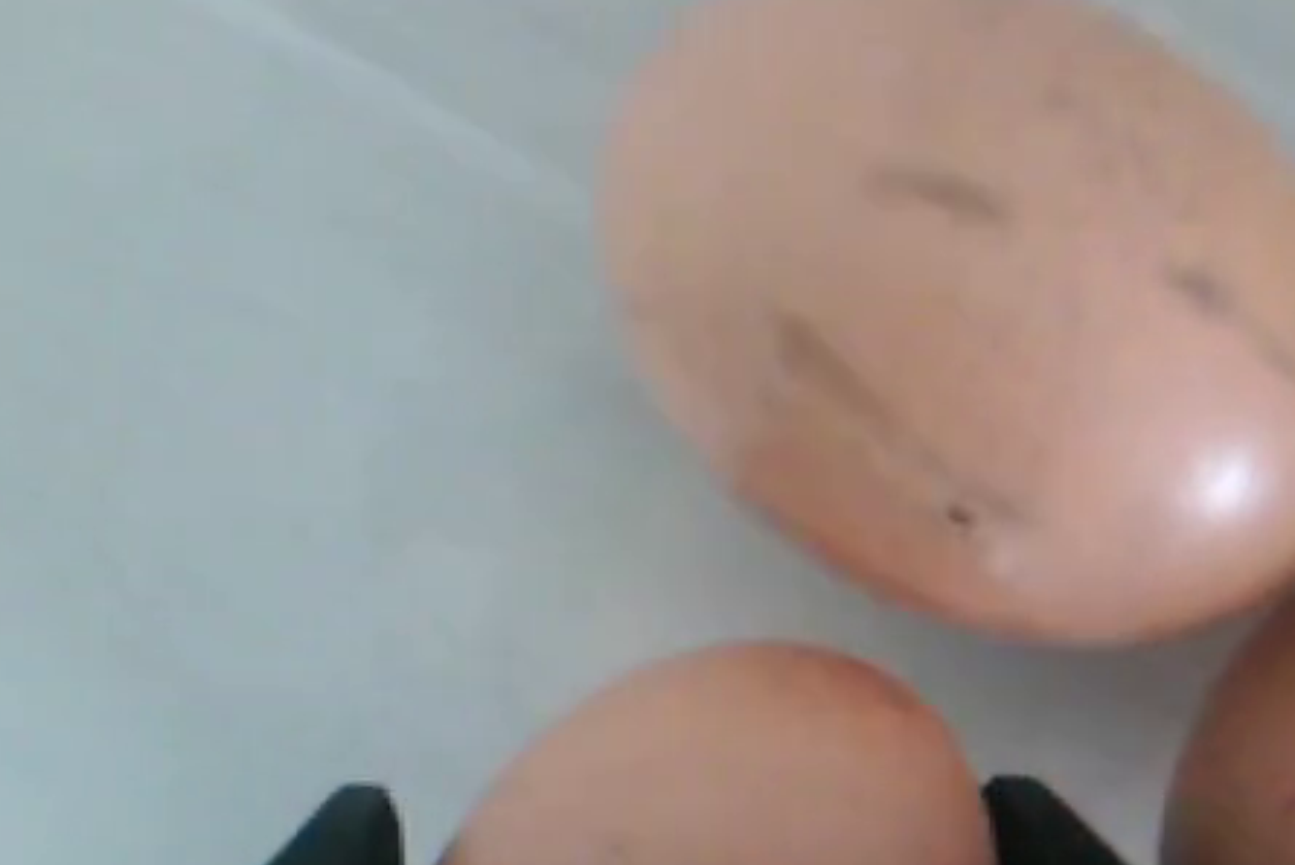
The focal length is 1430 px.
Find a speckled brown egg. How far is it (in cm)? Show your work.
Position in the image: (985, 295)
Endpoints: (810, 545), (1168, 53)
Size in pixels = √((1168 - 810)² + (545 - 53)²) = 608 px
True size ≈ 4.1 cm
Depth = focal length × true size / size in pixels = 1430 × 4.1 / 608 = 9.6 cm
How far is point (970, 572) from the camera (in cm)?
9.7
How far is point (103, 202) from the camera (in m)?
0.143
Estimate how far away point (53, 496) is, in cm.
15.4
